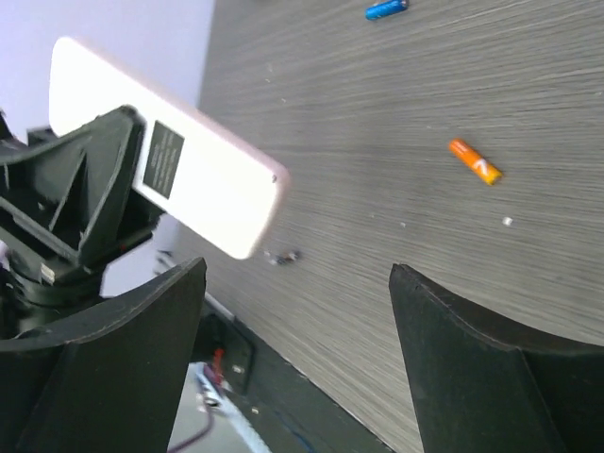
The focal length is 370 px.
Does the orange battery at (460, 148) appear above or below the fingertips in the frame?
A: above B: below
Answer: A
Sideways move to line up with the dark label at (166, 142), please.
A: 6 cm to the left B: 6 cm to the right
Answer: A
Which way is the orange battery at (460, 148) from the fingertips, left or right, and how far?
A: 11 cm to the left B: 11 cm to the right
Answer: B
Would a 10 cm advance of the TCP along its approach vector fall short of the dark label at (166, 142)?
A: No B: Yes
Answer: A
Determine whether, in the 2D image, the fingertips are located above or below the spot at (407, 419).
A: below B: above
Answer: B
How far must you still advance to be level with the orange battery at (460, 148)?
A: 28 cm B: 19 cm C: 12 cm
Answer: C
